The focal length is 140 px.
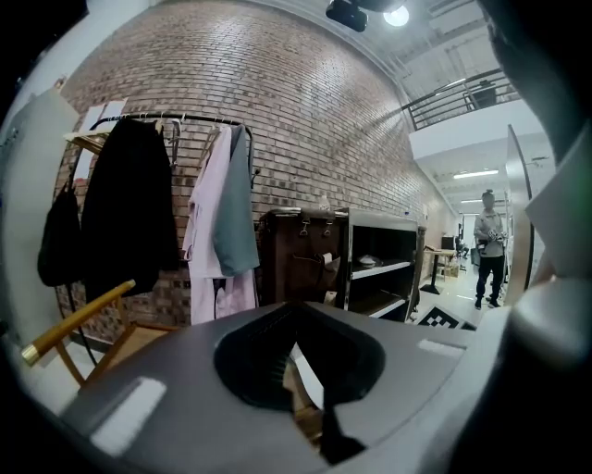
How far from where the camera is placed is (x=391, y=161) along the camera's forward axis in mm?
1615

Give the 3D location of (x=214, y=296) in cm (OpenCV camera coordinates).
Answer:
(-31.2, 23.2, 46.2)

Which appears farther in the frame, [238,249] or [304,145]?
[304,145]

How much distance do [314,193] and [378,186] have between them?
949 millimetres

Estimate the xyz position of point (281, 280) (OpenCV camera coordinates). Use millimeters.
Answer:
(-56, 174, 520)

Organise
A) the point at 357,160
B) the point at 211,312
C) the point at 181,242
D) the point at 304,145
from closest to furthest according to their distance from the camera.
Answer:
the point at 211,312 < the point at 181,242 < the point at 304,145 < the point at 357,160

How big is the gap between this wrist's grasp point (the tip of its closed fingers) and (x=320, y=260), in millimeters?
395

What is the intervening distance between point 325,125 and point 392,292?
160.8 centimetres

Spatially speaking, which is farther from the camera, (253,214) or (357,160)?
(357,160)

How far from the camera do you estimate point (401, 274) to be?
0.980m

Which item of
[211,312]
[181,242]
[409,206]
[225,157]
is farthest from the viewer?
[409,206]

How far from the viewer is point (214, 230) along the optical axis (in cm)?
34.4

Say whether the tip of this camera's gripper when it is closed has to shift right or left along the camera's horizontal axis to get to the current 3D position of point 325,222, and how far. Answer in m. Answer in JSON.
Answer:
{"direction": "right", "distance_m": 0.105}

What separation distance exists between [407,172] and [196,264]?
2897 mm

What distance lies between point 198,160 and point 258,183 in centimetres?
39.5

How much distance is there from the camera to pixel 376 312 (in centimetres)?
74.4

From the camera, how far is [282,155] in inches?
35.60

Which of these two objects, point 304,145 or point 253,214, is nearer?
point 253,214

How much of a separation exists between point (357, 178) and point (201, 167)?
4.296ft

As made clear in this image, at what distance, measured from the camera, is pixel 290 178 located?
0.940 meters

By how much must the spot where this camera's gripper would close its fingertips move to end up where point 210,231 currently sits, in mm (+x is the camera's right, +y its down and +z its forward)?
(-240, -64, 233)

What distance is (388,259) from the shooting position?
969 millimetres

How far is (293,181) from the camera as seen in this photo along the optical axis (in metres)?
0.951

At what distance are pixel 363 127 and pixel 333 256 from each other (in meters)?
1.725

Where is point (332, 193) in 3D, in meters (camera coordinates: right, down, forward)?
(0.301, -0.356, 1.113)

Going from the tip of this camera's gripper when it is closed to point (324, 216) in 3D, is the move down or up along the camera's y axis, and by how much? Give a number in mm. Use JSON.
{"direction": "up", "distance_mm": 128}

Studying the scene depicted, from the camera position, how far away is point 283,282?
0.520m
